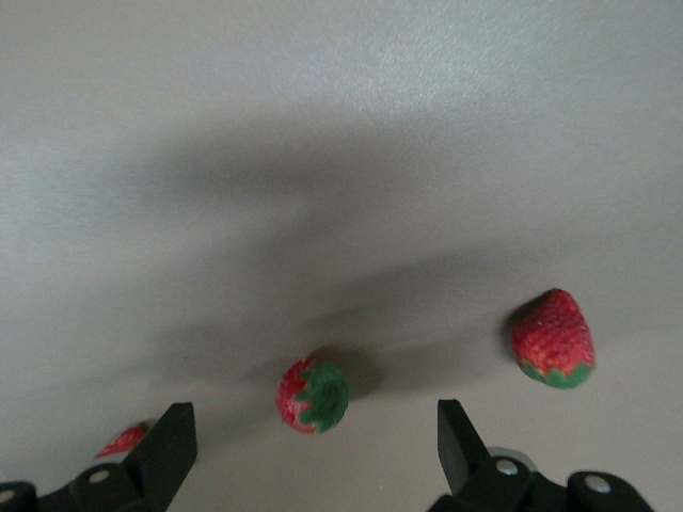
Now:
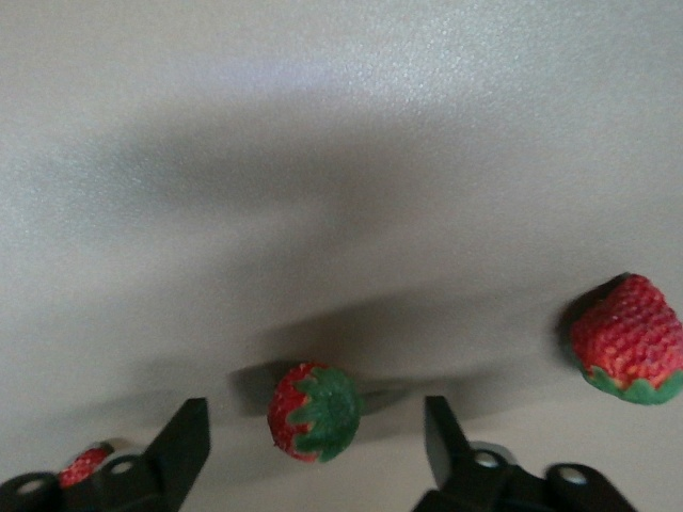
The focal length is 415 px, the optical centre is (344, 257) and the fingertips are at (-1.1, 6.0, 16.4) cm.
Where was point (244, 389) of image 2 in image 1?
[250, 356]
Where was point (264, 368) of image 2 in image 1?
[267, 340]
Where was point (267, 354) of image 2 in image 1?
[269, 328]
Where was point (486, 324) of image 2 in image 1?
[447, 327]
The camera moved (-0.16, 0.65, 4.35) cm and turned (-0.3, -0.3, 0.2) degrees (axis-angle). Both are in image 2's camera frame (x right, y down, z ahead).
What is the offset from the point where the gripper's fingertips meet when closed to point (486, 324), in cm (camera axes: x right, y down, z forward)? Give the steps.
In image 1: (447, 327)
Lens distortion: small
Corrected for the turn = (447, 327) rotated by (0.3, 0.3, -0.2) degrees = (449, 324)
Parallax in x = 449 - 486 = -37 px
Pixels from centre = 449 - 344 = 105 px
Depth = (focal length * move right - pixels from centre * move ahead) / parallax = (415 * (-0.16) - 105 * 4.35) / (-37) = (-66.4 - 456.75) / (-37) = -523.15 / (-37) = 14.1 cm
Right of the camera = (x - centre x) * depth / focal length = (486 - 344) * 14.1 / 415 = 4.8 cm
Down from the camera = (y - centre y) * depth / focal length = (324 - 257) * 14.1 / 415 = 2.3 cm
From the fingertips = (right, down, depth) - fingertips = (4.8, 2.3, 14.1) - (-1.1, 6.0, 16.4) = (5.9, -3.7, -2.3) cm
Between the fingers? no
